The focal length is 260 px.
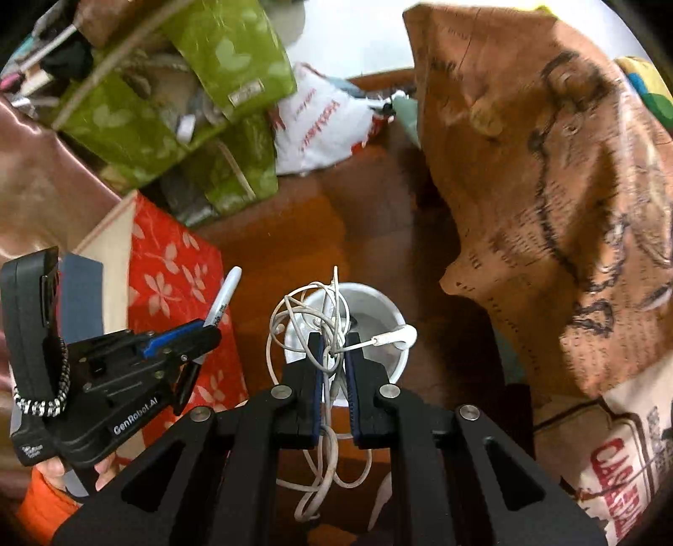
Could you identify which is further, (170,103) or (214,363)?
(214,363)

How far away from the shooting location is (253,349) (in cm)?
58.7

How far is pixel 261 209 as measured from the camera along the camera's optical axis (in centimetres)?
70.7

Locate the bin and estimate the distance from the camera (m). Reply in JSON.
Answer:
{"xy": [391, 311], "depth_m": 0.369}

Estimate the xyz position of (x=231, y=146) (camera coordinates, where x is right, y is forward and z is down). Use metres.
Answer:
(-0.228, 0.521, -0.309)

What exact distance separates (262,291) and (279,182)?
0.330m

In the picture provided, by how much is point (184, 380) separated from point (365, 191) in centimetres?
61.4

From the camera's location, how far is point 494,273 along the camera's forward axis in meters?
0.182

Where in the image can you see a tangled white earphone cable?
(311, 311)

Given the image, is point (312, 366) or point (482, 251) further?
point (482, 251)

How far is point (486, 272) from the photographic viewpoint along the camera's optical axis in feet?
0.609

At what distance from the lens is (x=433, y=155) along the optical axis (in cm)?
31.8

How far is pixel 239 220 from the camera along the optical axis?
714 millimetres

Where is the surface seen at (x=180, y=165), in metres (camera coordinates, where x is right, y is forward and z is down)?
(-0.370, 0.527, -0.281)

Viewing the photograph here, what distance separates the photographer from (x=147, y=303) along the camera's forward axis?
1.140 feet

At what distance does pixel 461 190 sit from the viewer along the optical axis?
272mm

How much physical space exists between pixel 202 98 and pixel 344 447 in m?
0.739

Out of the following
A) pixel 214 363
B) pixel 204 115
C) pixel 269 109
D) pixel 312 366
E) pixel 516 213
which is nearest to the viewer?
pixel 312 366

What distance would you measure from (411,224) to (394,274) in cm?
13.8
